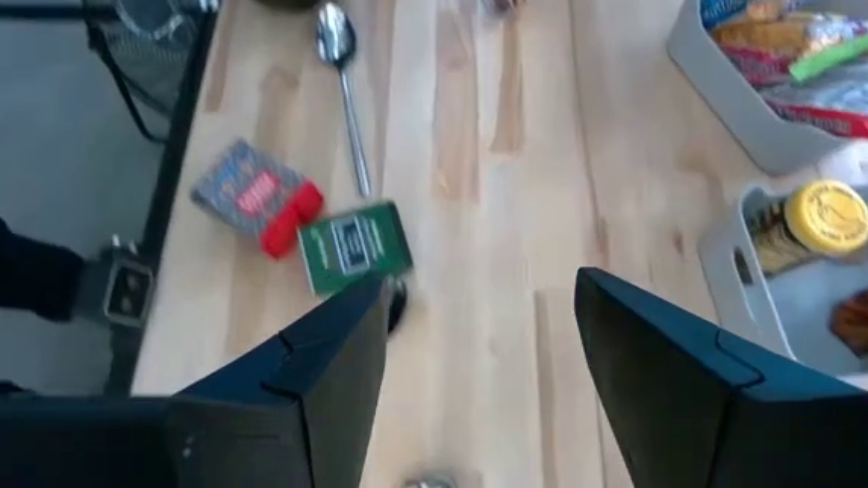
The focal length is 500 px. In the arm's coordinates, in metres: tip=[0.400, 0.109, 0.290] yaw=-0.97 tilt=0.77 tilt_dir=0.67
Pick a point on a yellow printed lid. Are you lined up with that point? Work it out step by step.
Yellow printed lid: pixel (827, 209)
Where the gripper would land if lowered straight down: (484, 390)
Gap right in the picture ~ 0.224 m
Gap up in the picture ~ 0.102 m
Picture right, in the arm's axes = (cos(yaw), sin(yaw)) = (cos(-0.97), sin(-0.97)) = (0.565, -0.825)
Picture up, in the arm's axes = (-sin(yaw), cos(yaw)) = (0.825, 0.565)
Move = gap right * picture right + gap up * picture up = 0.224 * (0.565, -0.825) + 0.102 * (0.825, 0.565) = (0.211, -0.127) m
Goal = tip + move = (0.400, 0.109) + (0.211, -0.127) = (0.611, -0.018) m
Length of the move = sqrt(0.211**2 + (-0.127)**2) = 0.246 m
Lined up (within 0.02 m)? 0.246 >= 0.02, so no
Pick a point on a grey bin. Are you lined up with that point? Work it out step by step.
Grey bin: pixel (786, 146)
Where the gripper would land if lowered straight down: (484, 390)
Gap right in the picture ~ 0.258 m
Gap up in the picture ~ 0.188 m
Picture right, in the arm's axes = (cos(yaw), sin(yaw)) = (cos(-0.97), sin(-0.97)) = (0.565, -0.825)
Picture up, in the arm's axes = (-sin(yaw), cos(yaw)) = (0.825, 0.565)
Move = gap right * picture right + gap up * picture up = 0.258 * (0.565, -0.825) + 0.188 * (0.825, 0.565) = (0.301, -0.107) m
Goal = tip + move = (0.400, 0.109) + (0.301, -0.107) = (0.701, 0.002) m
Length of the move = sqrt(0.301**2 + (-0.107)**2) = 0.319 m
Lined up (within 0.02 m)? 0.319 >= 0.02, so no
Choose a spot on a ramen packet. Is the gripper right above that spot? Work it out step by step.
Ramen packet: pixel (793, 47)
Where the gripper would land if lowered straight down: (484, 390)
Gap right in the picture ~ 0.253 m
Gap up in the picture ~ 0.251 m
Picture right, in the arm's axes = (cos(yaw), sin(yaw)) = (cos(-0.97), sin(-0.97)) = (0.565, -0.825)
Picture up, in the arm's axes = (-sin(yaw), cos(yaw)) = (0.825, 0.565)
Move = gap right * picture right + gap up * picture up = 0.253 * (0.565, -0.825) + 0.251 * (0.825, 0.565) = (0.350, -0.067) m
Goal = tip + move = (0.400, 0.109) + (0.350, -0.067) = (0.750, 0.042) m
Length of the move = sqrt(0.350**2 + (-0.067)**2) = 0.356 m
Lined up (within 0.02 m)? 0.356 >= 0.02, so no
